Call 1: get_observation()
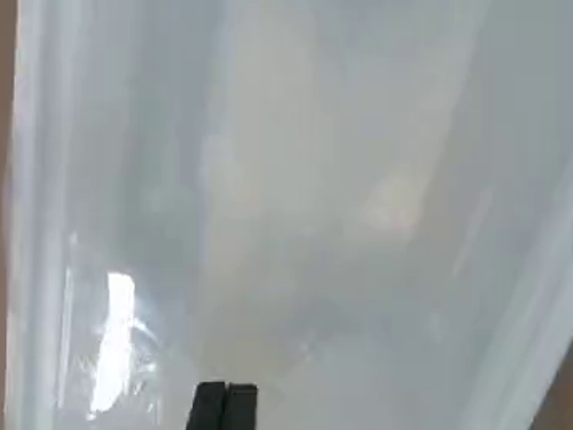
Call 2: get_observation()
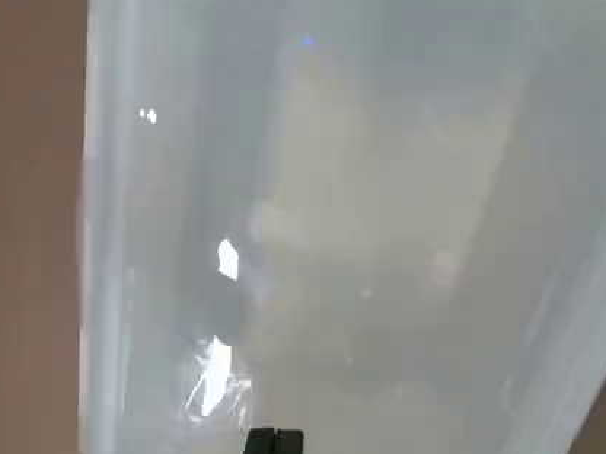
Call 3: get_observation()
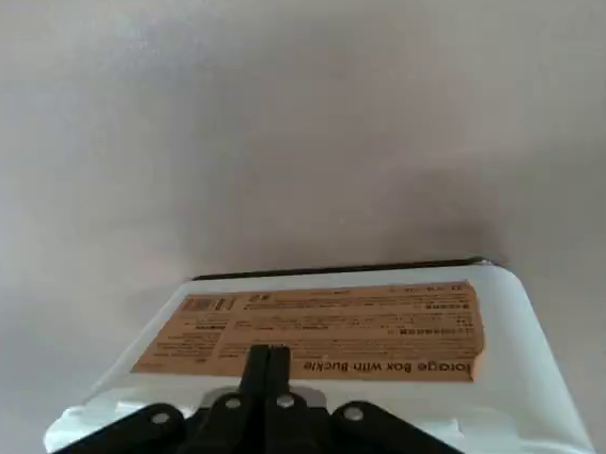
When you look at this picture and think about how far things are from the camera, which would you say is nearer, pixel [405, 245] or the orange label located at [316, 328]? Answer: the orange label located at [316, 328]
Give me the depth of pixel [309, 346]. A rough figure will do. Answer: 180 millimeters
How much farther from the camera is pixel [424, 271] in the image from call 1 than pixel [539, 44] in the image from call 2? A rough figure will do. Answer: 55 millimeters
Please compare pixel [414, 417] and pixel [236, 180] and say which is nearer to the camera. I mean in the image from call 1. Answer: pixel [236, 180]
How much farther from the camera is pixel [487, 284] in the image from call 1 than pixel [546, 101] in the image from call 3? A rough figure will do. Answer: 125 millimeters
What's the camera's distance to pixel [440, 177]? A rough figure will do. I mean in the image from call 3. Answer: 196 millimeters
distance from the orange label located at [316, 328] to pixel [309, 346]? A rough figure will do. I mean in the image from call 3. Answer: 12 millimeters
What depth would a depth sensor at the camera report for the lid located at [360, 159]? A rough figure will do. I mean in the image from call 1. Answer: 264 millimeters
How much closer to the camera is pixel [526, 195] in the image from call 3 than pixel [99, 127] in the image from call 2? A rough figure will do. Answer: 70 millimeters
